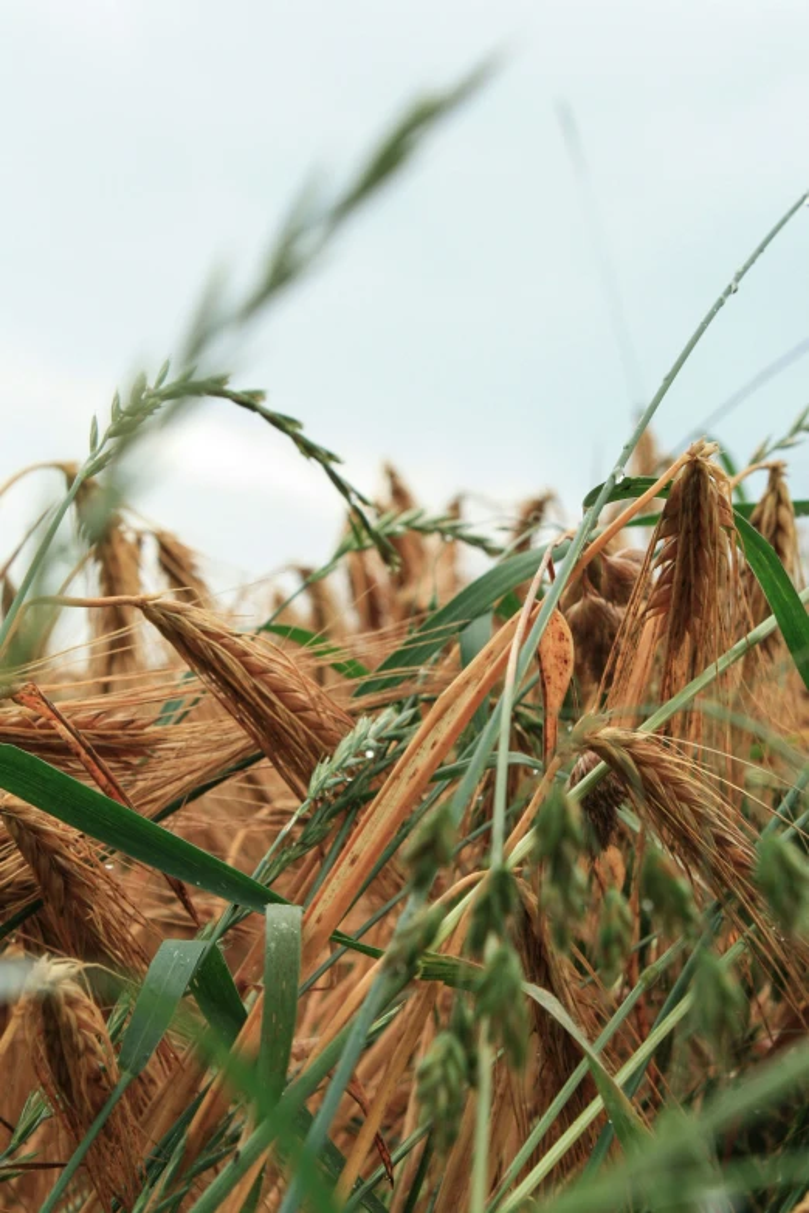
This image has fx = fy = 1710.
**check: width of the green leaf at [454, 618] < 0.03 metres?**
yes

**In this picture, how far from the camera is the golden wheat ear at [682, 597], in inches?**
19.9 inches

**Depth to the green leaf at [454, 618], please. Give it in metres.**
0.625 metres

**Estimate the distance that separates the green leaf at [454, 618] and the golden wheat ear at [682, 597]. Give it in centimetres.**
13.5 centimetres

